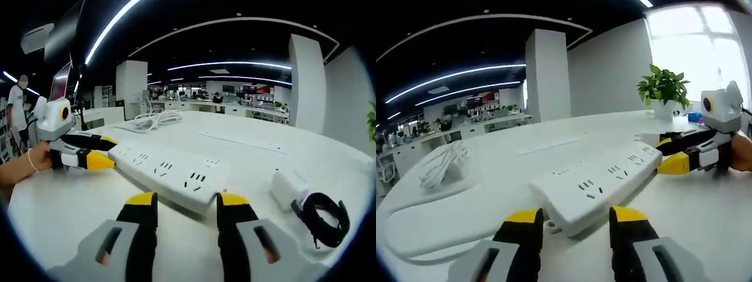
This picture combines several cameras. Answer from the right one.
[request] For the spot at [574, 69] and the spot at [521, 146], whose distance to the camera is larger?
[reply] spot at [574, 69]
[request] For the spot at [632, 126] and the spot at [598, 215], whose distance to the camera is larger?
[reply] spot at [632, 126]
[request] For the spot at [559, 56] and the spot at [664, 224], whose distance to the camera is larger?
[reply] spot at [559, 56]
[request] Find the real distance, not the image one, between the spot at [521, 146] and the spot at [598, 215]. (in meters)
[reply] 0.325
[request] How much distance lies between the spot at [574, 69] and the spot at [635, 221], point to point? (in meters)
[reply] 4.101
[request] Has the spot at [635, 221] got more than 0.038m of space between it and the camera? (yes/no)
[reply] yes
[request] In three-dimensional space, how far apart are the spot at [664, 224] and the spot at [632, 126]? (in meters)
[reply] 0.528
